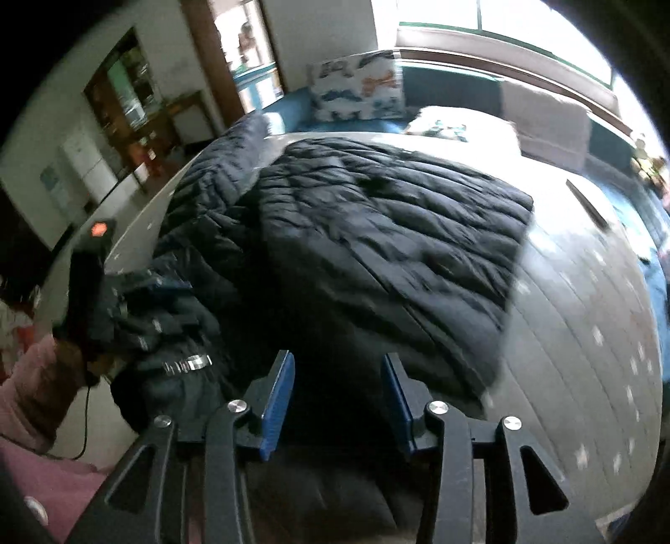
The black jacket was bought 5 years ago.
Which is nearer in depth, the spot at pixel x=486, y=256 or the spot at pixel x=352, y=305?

spot at pixel x=352, y=305

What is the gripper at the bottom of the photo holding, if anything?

The gripper's jaws are open and don't seem to be holding anything.

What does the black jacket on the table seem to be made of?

Quilted, padded fabric

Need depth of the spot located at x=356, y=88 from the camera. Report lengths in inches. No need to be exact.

54

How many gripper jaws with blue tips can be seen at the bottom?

Two

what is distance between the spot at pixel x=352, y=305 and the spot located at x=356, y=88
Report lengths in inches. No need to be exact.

73

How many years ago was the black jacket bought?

5 years

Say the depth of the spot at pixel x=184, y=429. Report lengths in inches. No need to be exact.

3

